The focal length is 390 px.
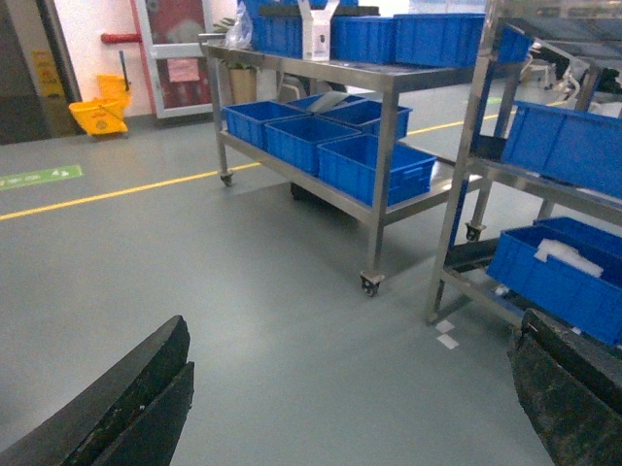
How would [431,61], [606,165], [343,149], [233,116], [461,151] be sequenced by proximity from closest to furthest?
[606,165] → [461,151] → [431,61] → [343,149] → [233,116]

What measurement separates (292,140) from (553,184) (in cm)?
119.7

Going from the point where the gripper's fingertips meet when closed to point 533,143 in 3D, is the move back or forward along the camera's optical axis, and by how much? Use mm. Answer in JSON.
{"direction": "forward", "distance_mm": 977}

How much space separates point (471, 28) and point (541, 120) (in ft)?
1.703

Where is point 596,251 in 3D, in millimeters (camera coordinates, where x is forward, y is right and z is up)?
(1335, 940, -32)

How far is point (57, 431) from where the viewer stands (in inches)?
2.61

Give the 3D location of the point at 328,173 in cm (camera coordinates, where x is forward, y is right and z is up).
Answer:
(175.0, 3.2, 30.9)

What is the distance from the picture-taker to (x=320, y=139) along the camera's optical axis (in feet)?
7.287

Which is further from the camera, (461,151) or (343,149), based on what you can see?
(343,149)

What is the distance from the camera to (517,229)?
1.365 m

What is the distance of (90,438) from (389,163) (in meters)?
1.390

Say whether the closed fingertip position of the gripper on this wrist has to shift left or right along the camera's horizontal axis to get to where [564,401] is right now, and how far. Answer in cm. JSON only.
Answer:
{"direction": "right", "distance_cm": 4.2}

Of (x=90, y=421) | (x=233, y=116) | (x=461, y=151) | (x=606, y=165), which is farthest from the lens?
(x=233, y=116)

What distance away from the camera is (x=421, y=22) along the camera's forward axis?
57.28 inches

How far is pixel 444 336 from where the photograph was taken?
4.878 feet

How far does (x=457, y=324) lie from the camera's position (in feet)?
5.074

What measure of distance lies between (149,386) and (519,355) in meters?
0.089

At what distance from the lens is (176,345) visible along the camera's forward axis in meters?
0.092

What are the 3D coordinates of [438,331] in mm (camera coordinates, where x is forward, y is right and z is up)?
(1512, 454, -344)

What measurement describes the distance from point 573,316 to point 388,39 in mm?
1225

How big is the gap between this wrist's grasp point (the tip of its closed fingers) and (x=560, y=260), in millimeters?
1272

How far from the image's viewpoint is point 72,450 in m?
0.064

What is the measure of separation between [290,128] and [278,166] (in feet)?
0.963

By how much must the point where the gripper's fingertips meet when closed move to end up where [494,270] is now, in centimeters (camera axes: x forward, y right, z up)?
(124.4, 58.5, -7.3)

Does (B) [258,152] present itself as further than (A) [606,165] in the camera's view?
Yes

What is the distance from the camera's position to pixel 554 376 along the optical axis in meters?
0.083
